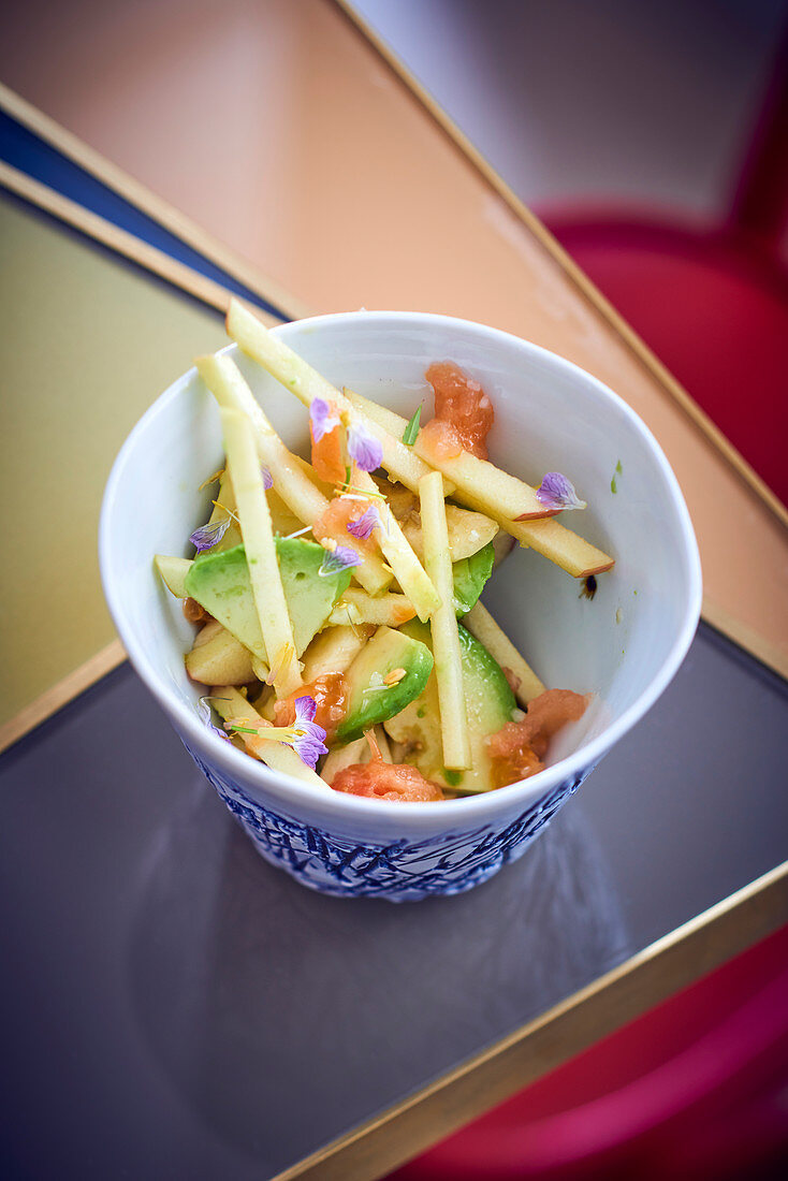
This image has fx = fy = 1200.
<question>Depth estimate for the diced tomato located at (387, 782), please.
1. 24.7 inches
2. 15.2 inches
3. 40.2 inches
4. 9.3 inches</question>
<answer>4.</answer>
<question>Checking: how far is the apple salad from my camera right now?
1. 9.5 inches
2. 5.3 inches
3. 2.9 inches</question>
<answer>1.</answer>
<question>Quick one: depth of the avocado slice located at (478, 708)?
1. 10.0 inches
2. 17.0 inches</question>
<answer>1.</answer>
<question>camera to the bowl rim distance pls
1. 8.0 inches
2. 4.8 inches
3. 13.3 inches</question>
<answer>1.</answer>
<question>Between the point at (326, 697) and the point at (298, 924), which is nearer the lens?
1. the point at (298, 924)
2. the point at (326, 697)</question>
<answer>2.</answer>
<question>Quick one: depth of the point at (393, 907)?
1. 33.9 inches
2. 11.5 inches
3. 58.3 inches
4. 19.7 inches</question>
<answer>2.</answer>
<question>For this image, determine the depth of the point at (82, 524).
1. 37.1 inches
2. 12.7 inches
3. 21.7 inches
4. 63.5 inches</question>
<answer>2.</answer>
